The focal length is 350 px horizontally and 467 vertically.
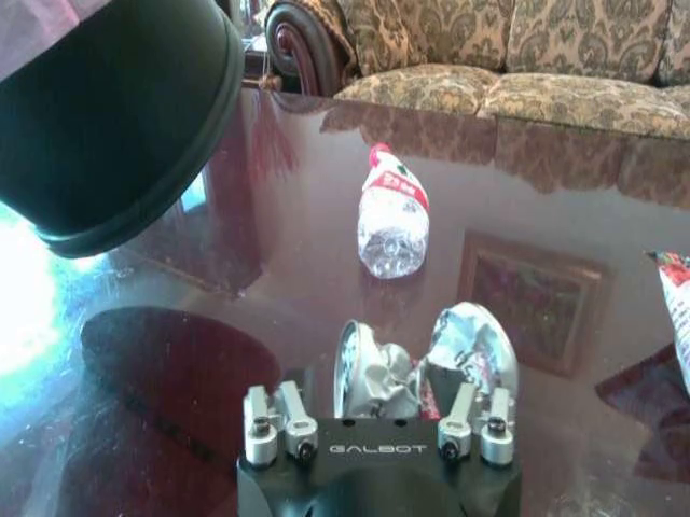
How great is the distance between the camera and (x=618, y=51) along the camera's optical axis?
4.553ft

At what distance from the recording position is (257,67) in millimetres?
1615

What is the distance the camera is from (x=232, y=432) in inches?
9.78

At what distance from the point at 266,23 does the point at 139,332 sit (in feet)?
4.46

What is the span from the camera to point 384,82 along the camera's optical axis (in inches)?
51.94

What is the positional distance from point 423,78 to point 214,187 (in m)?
1.00

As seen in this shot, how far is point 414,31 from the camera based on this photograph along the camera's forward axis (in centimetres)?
169.5

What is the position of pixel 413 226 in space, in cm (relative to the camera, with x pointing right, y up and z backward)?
(6.5, 2.7, -35.2)

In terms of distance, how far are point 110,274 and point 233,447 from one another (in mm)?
253

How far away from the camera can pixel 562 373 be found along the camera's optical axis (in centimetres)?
28.5

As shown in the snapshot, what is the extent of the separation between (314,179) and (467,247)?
26.7 centimetres

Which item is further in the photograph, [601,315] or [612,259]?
[612,259]

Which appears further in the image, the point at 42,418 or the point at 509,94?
the point at 509,94

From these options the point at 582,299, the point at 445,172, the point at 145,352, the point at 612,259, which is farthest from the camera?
the point at 445,172

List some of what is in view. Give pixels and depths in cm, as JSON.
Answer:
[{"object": "small red-labelled bottle", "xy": [392, 215], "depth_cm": 34.7}]

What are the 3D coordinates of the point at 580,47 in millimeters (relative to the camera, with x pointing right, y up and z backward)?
(956, 663, -1438)

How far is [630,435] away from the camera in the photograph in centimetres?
24.5

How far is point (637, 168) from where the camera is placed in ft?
1.93
